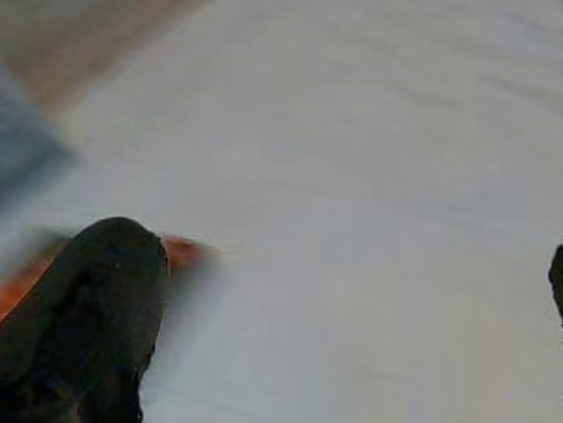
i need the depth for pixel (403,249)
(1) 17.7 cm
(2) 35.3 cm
(2)
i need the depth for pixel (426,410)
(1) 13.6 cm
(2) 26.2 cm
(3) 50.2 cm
(2)
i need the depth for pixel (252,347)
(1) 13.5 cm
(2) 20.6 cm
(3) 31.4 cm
(3)
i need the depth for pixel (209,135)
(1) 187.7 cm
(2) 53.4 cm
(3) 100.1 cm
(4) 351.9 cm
(2)
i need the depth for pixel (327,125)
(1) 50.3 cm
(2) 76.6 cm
(1)
